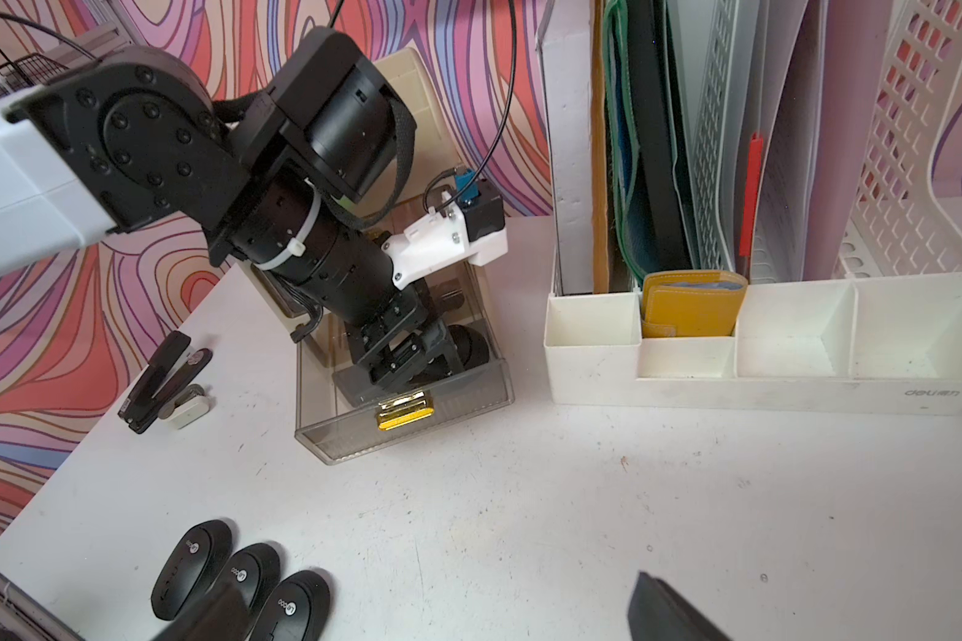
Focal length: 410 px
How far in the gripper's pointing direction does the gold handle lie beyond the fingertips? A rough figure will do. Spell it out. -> twenty-five centimetres
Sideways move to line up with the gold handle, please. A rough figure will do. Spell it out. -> left: four centimetres
